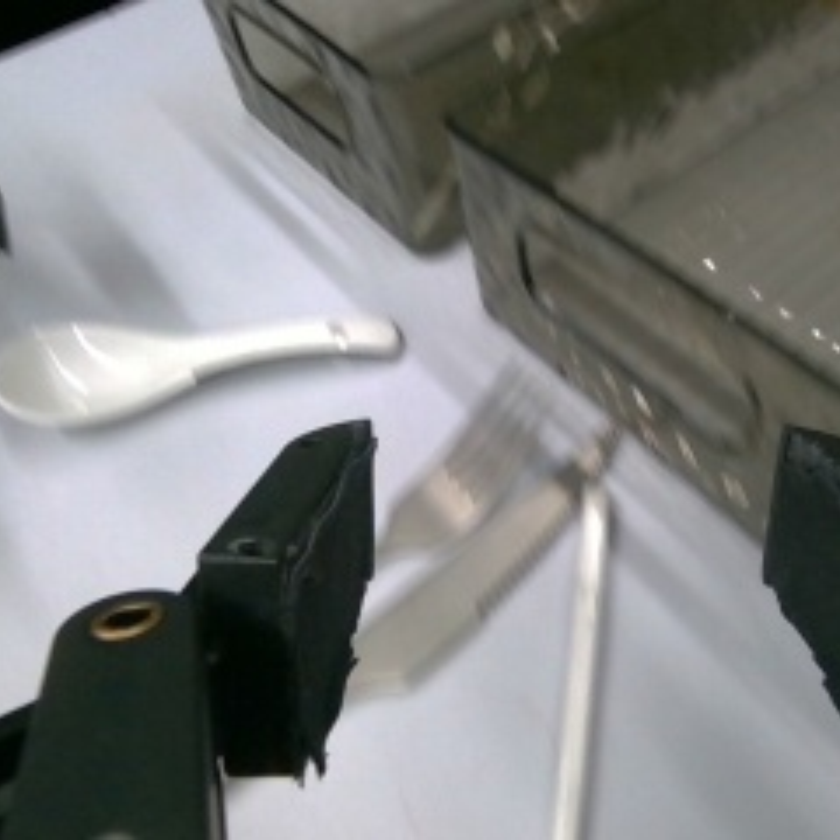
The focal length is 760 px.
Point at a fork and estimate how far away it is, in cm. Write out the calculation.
Position in the image: (442, 505)
Endpoints: (400, 559), (531, 400)
Apparent span = √((531 - 400)² + (559 - 400)²) = 206 px
True span ≈ 6.5 cm
Distance from the camera = focal length × true span / apparent span = 760 × 6.5 / 206 = 24.0 cm
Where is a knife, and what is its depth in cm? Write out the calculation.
Position in the image: (439, 614)
Endpoints: (463, 542), (507, 592)
Apparent span = √((507 - 463)² + (592 - 542)²) = 67 px
True span ≈ 1.9 cm
Distance from the camera = focal length × true span / apparent span = 760 × 1.9 / 67 = 21.6 cm
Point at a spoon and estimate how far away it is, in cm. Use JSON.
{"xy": [82, 376], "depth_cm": 25.9}
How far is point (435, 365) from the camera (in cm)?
25.8
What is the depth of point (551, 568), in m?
0.211
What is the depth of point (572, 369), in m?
0.238
